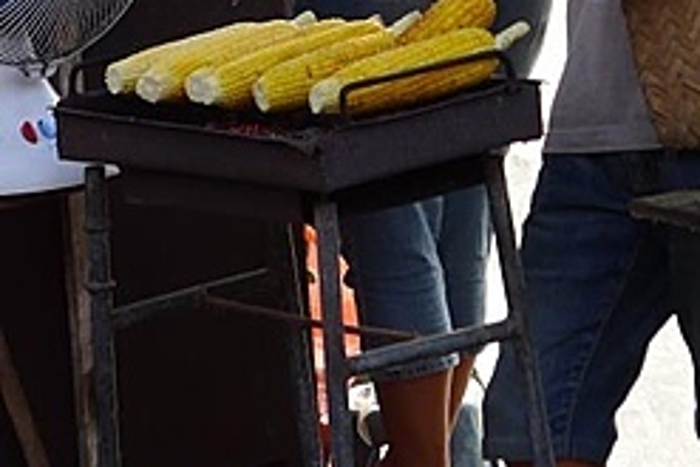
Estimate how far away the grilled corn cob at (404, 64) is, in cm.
315.4
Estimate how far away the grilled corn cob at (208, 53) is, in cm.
340.4
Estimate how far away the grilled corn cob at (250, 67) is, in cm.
325.0
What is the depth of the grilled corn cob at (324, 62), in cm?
319.7
